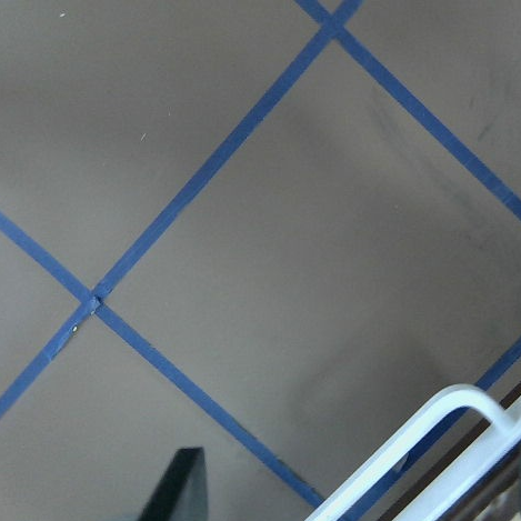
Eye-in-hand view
Do I correct left or right to get aligned with the white bar handle? right
